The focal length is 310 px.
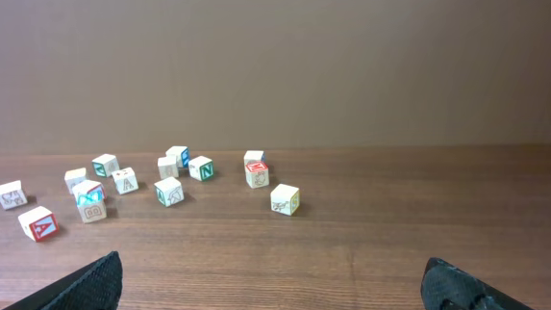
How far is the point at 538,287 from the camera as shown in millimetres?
309

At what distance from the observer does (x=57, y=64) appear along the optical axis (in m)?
0.58

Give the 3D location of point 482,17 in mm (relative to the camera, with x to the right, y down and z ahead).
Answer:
(347, -230, 525)

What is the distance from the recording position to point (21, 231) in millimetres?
420

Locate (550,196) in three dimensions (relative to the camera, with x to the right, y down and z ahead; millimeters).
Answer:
(398, 61, 450)

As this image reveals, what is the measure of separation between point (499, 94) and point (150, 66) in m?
0.65

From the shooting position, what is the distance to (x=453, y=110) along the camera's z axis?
596 millimetres

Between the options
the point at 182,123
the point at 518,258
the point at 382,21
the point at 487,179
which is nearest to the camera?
the point at 518,258

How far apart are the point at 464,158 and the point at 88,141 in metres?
0.75

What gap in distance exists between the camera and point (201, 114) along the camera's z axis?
617mm

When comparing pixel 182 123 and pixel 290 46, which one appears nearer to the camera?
pixel 290 46

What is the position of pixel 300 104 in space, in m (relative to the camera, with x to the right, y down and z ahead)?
(0.048, -0.097, 0.602)

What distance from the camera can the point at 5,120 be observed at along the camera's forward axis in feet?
2.08

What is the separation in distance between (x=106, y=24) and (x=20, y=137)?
12.86 inches

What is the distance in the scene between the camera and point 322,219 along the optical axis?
1.385ft

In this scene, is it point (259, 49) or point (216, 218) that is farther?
point (259, 49)

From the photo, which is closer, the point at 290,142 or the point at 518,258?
the point at 518,258

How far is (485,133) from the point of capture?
614mm

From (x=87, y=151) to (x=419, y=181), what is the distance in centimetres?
65.6

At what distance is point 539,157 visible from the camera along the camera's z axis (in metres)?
0.56

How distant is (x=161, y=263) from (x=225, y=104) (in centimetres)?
33.7

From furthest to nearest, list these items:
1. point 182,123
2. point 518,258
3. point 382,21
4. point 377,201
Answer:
point 182,123
point 382,21
point 377,201
point 518,258

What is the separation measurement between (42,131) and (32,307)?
0.73 meters
